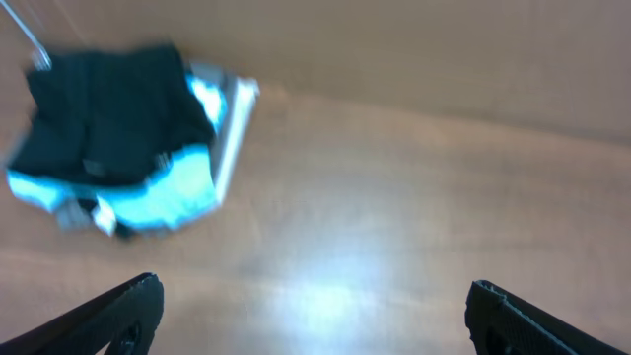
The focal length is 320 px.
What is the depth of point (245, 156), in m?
0.568
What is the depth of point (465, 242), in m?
0.563
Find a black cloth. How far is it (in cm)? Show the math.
Pixel: (119, 116)
Opposite edges: (32, 125), (202, 110)
Size in pixels = √((202 − 32)² + (125 − 110)²) = 171 px
Real size ≈ 21.2 cm
Depth = focal length × real size ÷ size in pixels = 320 × 21.2 ÷ 171 = 39.7 cm
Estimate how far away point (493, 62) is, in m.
0.548
